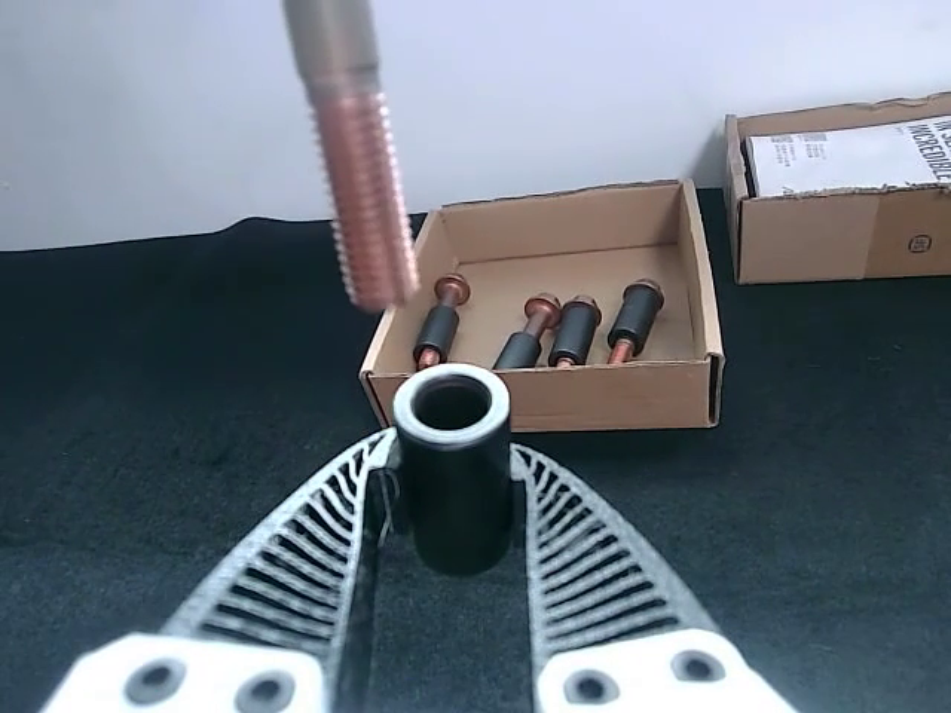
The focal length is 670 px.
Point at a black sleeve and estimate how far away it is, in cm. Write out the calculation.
Location: (453, 505)
Edges: (450, 365), (457, 575)
Apparent span = √((457 - 450)² + (575 - 365)²) = 210 px
Real span ≈ 4.1 cm
Distance from the camera = focal length × real span / apparent span = 670 × 4.1 / 210 = 13.1 cm
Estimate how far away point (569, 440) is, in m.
0.305
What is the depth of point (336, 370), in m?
0.379
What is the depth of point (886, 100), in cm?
39.5
